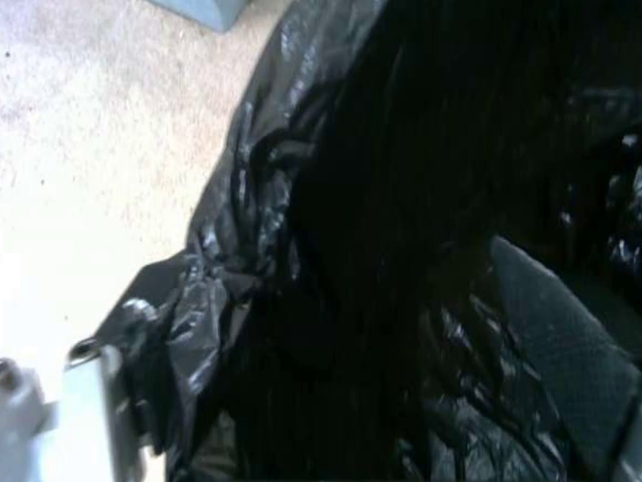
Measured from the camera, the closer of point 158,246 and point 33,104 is point 158,246.
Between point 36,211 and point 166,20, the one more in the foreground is point 36,211.
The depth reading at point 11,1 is 528 mm.
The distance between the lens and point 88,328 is 342 mm.
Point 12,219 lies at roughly 399 mm from the camera.
